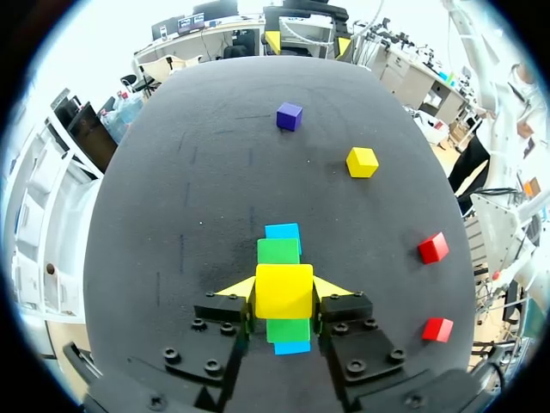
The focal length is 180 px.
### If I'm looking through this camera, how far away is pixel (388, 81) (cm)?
130.6

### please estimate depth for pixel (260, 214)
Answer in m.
0.203

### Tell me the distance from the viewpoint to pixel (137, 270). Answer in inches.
6.4

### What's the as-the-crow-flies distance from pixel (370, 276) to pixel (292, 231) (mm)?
108

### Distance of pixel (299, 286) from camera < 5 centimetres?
Nope

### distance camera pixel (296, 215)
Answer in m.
0.206

